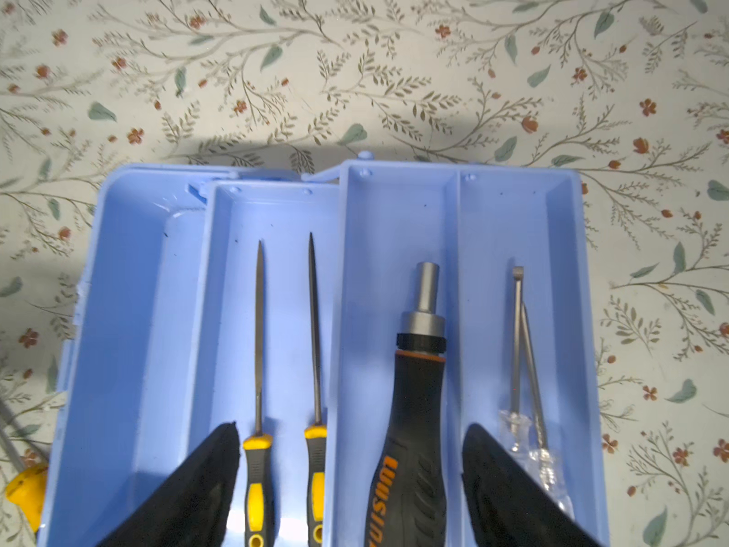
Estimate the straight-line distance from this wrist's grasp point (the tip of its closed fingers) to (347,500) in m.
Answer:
0.08

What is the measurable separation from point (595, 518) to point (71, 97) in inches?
20.15

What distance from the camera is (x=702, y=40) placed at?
0.32 m

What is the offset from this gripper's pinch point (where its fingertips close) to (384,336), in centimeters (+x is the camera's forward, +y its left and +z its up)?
(7.6, -1.6, 1.6)

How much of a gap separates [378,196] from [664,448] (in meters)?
0.31

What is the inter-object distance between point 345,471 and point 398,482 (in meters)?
0.04

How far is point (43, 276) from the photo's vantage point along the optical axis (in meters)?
0.27

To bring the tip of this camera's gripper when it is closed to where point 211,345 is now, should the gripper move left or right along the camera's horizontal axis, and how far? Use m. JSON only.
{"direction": "left", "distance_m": 0.090}

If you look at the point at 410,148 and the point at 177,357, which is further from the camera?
the point at 410,148

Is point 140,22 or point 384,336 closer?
point 384,336

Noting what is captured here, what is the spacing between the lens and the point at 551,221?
176 mm

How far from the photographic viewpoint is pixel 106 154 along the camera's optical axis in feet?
0.95

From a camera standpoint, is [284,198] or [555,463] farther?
[284,198]

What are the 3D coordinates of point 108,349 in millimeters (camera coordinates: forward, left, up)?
(221, 192, -53)

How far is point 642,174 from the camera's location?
0.30 m

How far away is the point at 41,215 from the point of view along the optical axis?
0.28 metres

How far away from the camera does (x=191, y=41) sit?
1.011 feet

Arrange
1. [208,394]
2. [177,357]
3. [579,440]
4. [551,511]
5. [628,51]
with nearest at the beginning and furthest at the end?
[551,511] → [579,440] → [208,394] → [177,357] → [628,51]

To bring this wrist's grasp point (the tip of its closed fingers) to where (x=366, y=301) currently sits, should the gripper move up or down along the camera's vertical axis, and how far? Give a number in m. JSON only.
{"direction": "up", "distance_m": 0.034}

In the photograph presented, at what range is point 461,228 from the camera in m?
0.17

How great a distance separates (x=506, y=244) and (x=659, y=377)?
0.730 ft

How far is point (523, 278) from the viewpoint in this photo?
0.17m

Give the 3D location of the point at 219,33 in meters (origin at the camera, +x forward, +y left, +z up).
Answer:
(0.310, 0.153, 0.237)

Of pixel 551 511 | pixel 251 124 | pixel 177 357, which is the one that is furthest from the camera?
pixel 251 124

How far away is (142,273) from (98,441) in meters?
0.12

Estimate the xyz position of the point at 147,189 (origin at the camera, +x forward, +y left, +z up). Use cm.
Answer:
(23.6, 17.4, 6.3)

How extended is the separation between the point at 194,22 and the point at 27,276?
291 millimetres
